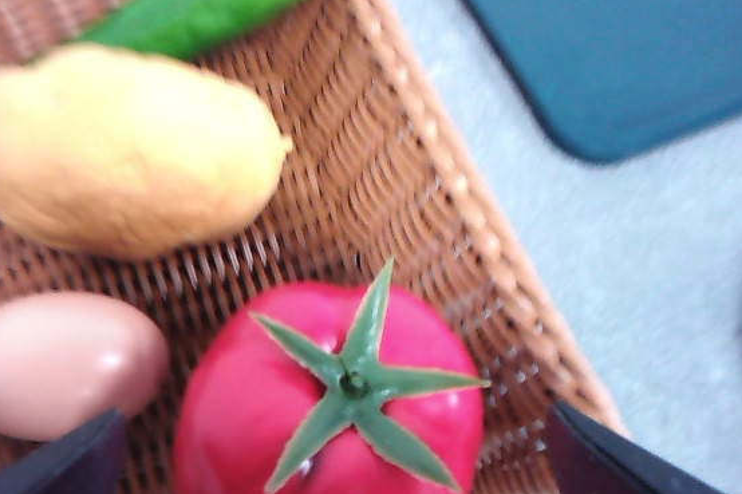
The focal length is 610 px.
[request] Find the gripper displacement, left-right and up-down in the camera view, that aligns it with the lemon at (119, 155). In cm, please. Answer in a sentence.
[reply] I'd say 6.3 centimetres left and 4.2 centimetres up.
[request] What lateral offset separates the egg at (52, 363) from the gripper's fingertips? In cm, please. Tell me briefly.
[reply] 8.1 centimetres left.
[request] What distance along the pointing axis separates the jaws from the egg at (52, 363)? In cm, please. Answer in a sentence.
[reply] The egg at (52, 363) is 4.7 centimetres ahead.
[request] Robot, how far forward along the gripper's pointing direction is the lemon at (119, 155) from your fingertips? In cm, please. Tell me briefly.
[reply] 7.0 centimetres in the pointing direction.
